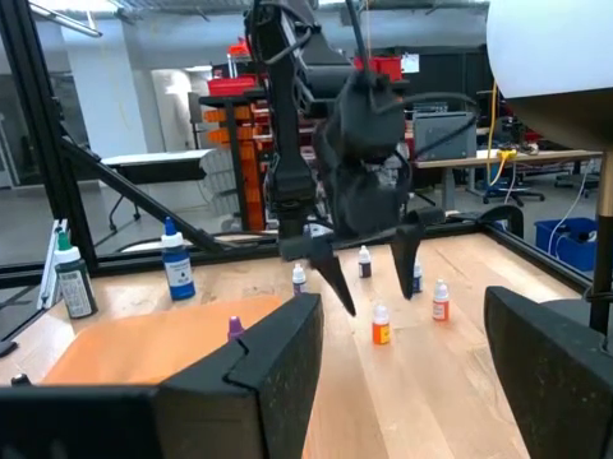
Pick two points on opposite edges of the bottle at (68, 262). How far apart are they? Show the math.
Real size ≈ 11.9 cm
Opposite edges: (60, 233), (84, 316)
Size in the image = √((84 - 60)² + (316 - 233)²) = 86 px
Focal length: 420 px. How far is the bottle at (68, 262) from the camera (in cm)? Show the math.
Depth = focal length × real size / size in the image = 420 × 11.9 / 86 = 58.1 cm
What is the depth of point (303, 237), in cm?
42.1
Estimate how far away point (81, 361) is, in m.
0.453
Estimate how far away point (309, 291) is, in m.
0.599
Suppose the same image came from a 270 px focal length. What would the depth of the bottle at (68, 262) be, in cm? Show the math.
Depth = focal length × real size / size in the image = 270 × 11.9 / 86 = 37.4 cm
